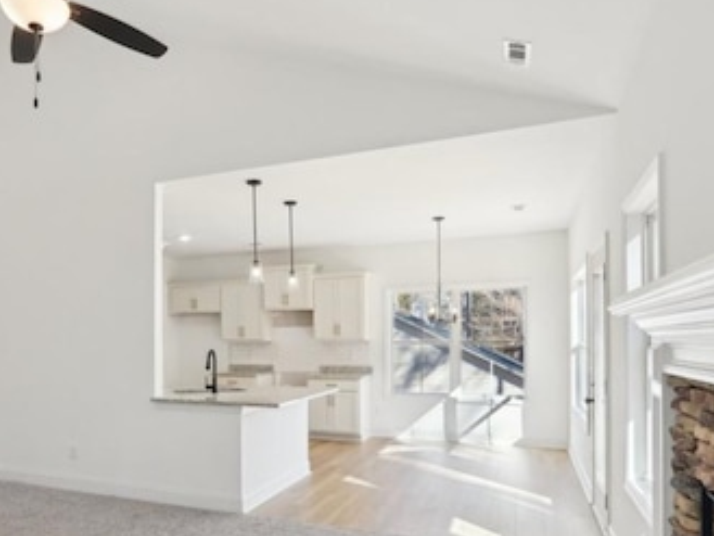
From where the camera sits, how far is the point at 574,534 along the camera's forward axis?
4.11 metres

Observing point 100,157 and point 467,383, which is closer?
point 100,157

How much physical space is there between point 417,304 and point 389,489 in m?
3.41

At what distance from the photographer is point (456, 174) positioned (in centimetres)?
502

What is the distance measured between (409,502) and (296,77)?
3338 mm

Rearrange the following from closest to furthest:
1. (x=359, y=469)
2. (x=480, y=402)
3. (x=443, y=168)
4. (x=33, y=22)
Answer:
(x=33, y=22), (x=443, y=168), (x=359, y=469), (x=480, y=402)

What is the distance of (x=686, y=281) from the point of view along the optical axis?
141 centimetres

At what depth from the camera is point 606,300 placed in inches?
167

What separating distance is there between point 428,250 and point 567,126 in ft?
13.8

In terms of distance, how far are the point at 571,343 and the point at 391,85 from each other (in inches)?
164

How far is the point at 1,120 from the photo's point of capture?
5.22 metres

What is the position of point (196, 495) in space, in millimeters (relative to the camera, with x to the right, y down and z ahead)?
(-1242, 1758, 4345)

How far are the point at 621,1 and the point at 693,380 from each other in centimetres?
173

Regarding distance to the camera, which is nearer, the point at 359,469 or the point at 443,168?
the point at 443,168

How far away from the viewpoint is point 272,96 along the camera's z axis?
4455 mm

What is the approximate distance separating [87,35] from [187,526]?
4009 mm

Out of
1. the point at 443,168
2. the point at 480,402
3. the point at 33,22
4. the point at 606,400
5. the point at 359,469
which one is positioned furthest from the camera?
the point at 480,402

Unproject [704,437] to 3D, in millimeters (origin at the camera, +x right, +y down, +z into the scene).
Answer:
(979, 503, 1903)

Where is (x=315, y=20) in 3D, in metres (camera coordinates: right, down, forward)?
(-0.27, -1.40, 3.62)

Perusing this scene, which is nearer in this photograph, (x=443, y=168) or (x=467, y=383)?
(x=443, y=168)

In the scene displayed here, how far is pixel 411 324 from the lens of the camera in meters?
8.22

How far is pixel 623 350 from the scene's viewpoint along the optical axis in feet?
11.7

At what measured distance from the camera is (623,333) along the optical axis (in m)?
3.59
